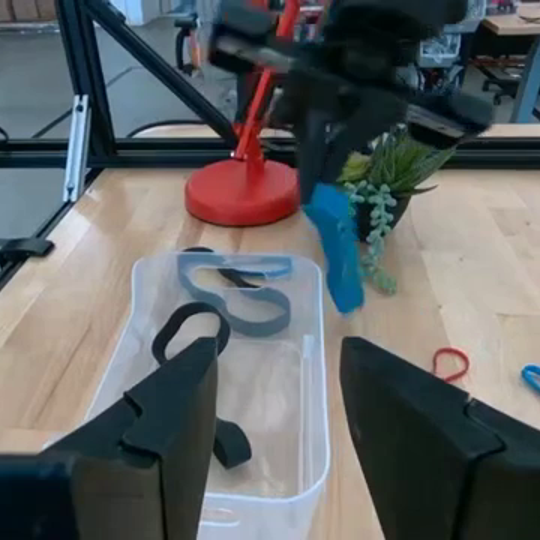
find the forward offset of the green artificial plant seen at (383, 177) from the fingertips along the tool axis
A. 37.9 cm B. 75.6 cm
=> A
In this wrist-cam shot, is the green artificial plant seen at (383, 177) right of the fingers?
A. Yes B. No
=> A
